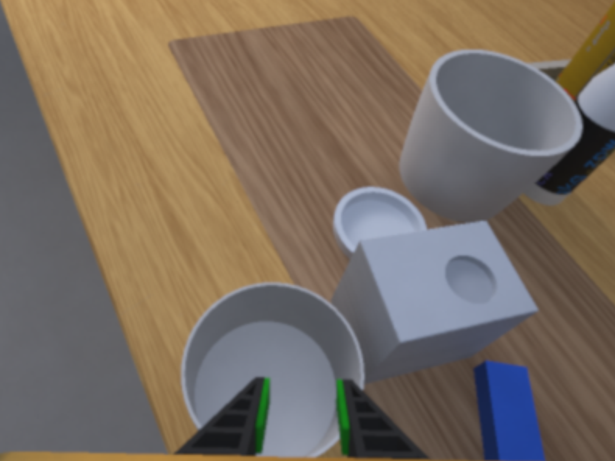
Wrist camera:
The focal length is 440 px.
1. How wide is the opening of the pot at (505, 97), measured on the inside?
10 cm
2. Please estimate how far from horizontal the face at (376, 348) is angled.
90 deg
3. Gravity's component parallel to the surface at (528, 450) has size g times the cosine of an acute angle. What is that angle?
90 deg
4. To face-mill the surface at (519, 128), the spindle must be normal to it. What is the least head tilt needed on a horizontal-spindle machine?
5 deg
